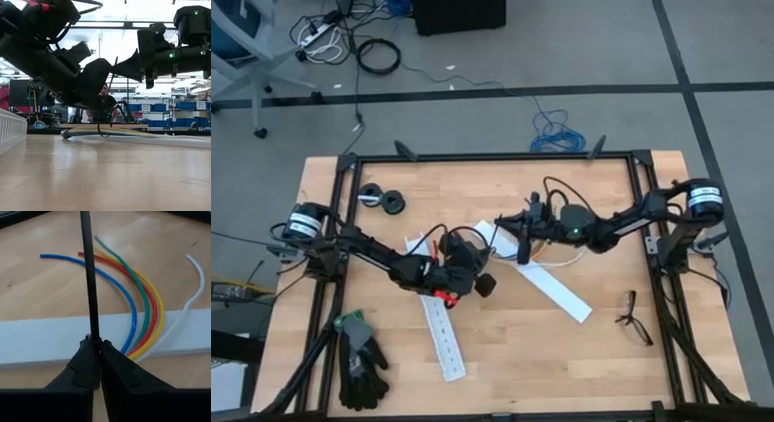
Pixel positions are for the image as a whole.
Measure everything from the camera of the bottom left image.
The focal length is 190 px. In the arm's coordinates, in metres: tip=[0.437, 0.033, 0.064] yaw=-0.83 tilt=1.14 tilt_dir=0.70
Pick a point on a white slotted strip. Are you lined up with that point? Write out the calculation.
White slotted strip: at (38, 341)
Spot straight below the gripper: (87, 396)
Gap right in the picture ≈ -0.047 m
Gap up in the picture ≈ 0.054 m
Picture right, in the arm's axes = (cos(yaw), sin(yaw)) = (cos(-0.83), sin(-0.83)) = (0.675, -0.738)
Picture up, in the arm's axes = (-sin(yaw), cos(yaw)) = (0.738, 0.675)
Move = gap right × picture right + gap up × picture up = -0.047 × (0.675, -0.738) + 0.054 × (0.738, 0.675) = (0.008, 0.071) m
New position = tip + move = (0.437, 0.033) + (0.008, 0.071) = (0.445, 0.104) m
Distance to move = √(0.008² + 0.071²) = 0.071 m
Lined up (within 0.02 m)? 0.071 ≥ 0.02, so no
